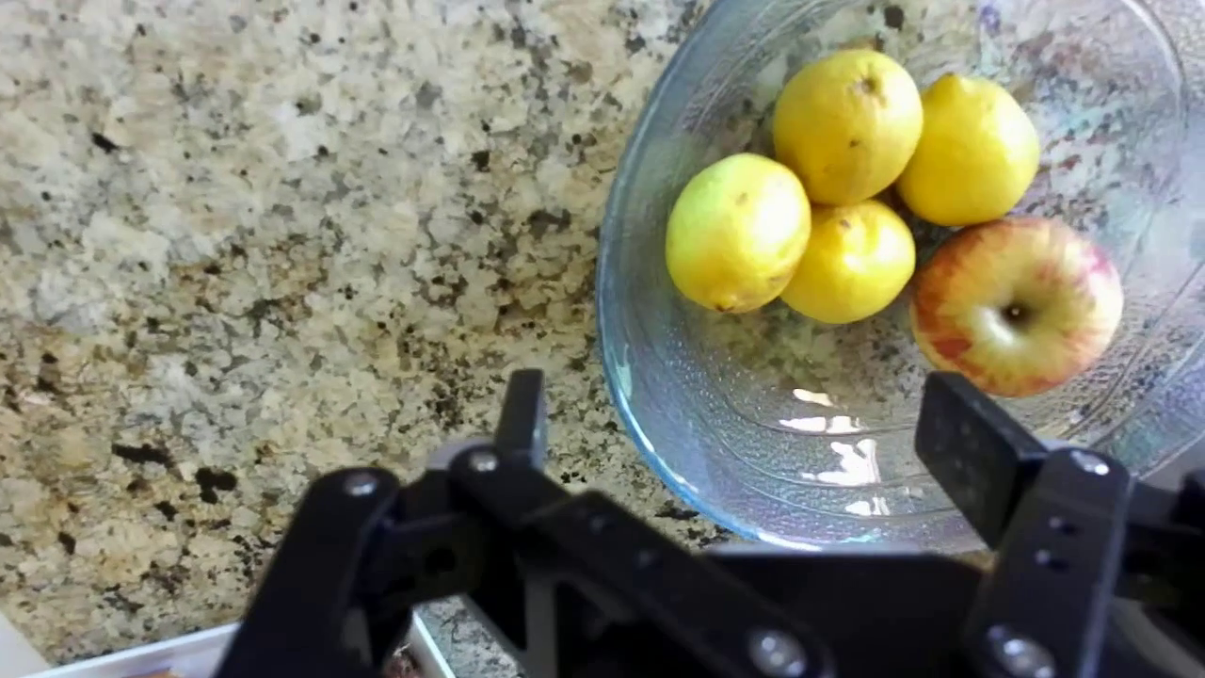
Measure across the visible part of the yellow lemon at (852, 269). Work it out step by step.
True size ~ 5.6 cm
Edges: (832, 323), (878, 202)
Apparent size = sqrt((878 - 832)**2 + (323 - 202)**2) = 129 px
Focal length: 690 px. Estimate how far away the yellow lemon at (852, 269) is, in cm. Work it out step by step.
Depth = focal length * true size / apparent size = 690 * 5.6 / 129 = 30.0 cm
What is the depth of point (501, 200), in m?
0.34
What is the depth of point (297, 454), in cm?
40.3
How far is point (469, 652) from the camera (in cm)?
49.3
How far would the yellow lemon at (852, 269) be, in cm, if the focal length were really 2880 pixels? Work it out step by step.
Depth = focal length * true size / apparent size = 2880 * 5.6 / 129 = 125.0 cm
